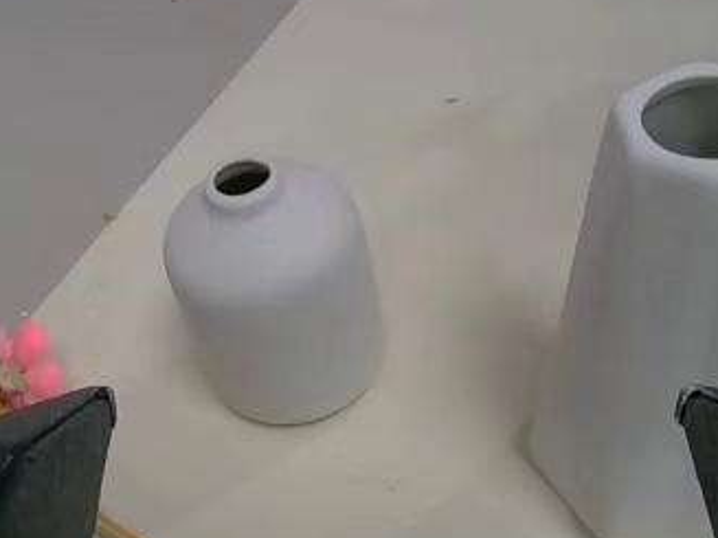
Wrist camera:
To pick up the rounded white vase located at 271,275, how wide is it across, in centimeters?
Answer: around 6.8cm
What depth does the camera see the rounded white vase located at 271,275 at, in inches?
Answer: around 11.3in
